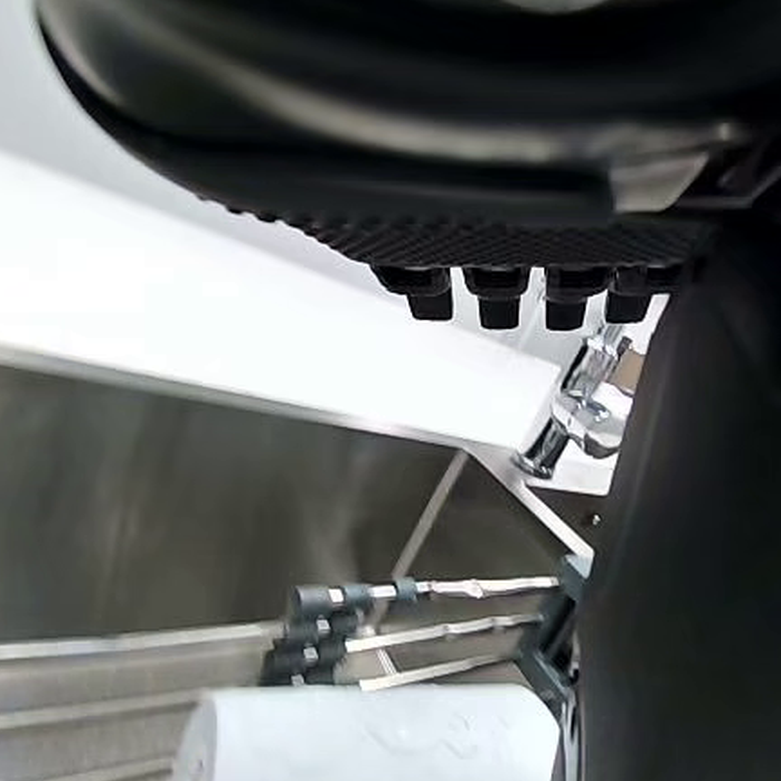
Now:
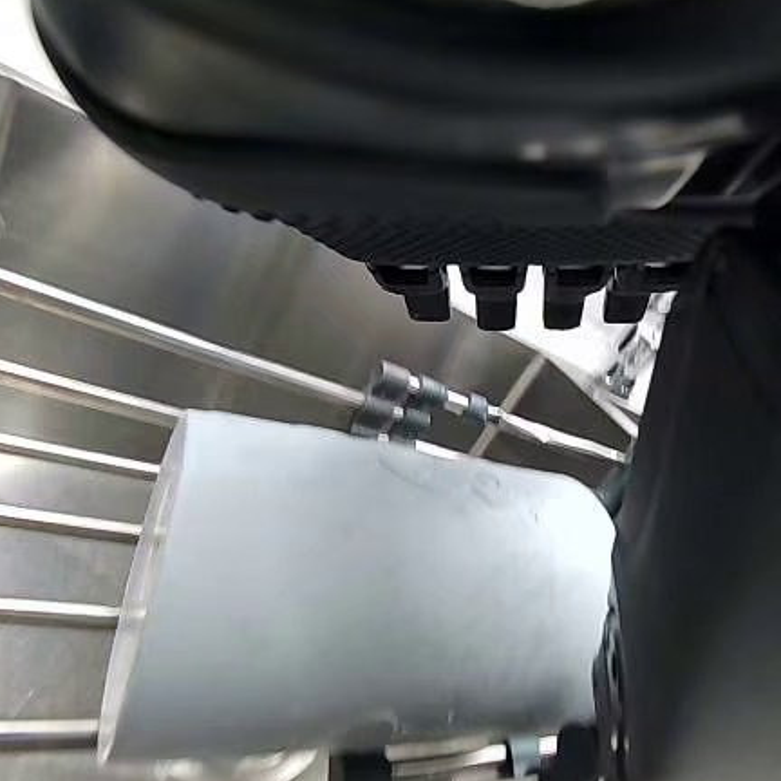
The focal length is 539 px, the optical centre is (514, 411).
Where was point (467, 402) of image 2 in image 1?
[394, 590]
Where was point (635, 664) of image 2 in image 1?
on the gripper
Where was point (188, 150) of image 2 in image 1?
on the gripper
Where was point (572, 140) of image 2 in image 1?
on the gripper
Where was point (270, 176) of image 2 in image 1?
on the gripper
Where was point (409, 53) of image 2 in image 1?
on the gripper
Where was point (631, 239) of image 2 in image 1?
on the gripper
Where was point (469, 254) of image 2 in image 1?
on the gripper
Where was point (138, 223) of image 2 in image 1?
out of view
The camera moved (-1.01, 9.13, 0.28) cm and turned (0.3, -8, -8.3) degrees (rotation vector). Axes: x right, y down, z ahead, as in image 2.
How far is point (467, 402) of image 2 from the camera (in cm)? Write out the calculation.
Same point in image 1: (394, 590)
Lens distortion: small
With the camera's turn undone = (394, 590) rotated by (-0.3, 8, 8.3) degrees = (447, 575)
Disparity in y = 575 - 402 = 173 px
Pixels from centre = 575 - 411 = 164 px
Depth = (focal length * move down - pixels from centre * move ahead) / disparity = (539 * 9.13 - 164 * 0.28) / 173 = (4921.07 - 45.92) / 173 = 4875.15 / 173 = 28.2 cm
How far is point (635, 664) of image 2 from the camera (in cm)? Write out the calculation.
Same point in image 1: it moves with the camera, so can't triangulate
Depth ~ 7.1 cm
